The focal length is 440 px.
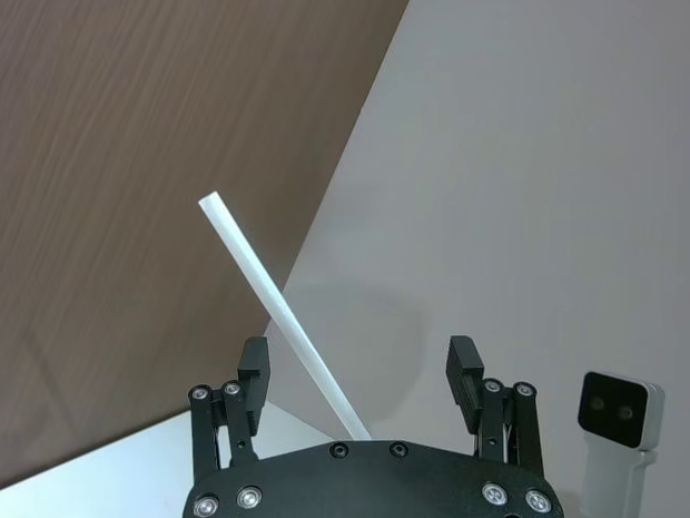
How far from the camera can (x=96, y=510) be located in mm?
424

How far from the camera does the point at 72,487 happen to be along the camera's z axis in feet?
1.437

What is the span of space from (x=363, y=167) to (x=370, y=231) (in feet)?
0.337

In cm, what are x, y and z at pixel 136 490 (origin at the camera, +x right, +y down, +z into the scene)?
(-22.8, 25.3, 48.0)

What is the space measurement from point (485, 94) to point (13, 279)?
22.90 inches

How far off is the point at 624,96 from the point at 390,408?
0.528 meters

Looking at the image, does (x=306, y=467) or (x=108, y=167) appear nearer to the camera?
(x=306, y=467)

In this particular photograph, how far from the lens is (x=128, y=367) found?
47.9 cm

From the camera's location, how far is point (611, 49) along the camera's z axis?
54.4cm

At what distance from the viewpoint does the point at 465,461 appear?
0.401ft

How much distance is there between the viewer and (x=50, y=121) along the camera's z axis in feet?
0.949

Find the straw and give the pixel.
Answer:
(279, 314)

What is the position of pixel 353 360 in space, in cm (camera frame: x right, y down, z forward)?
(1.3, 16.0, 69.7)

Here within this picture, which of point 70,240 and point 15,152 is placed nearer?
point 15,152

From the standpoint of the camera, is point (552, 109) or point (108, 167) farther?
point (552, 109)

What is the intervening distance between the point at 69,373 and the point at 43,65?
279 mm

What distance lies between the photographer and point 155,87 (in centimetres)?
34.9

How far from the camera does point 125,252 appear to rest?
1.326 ft
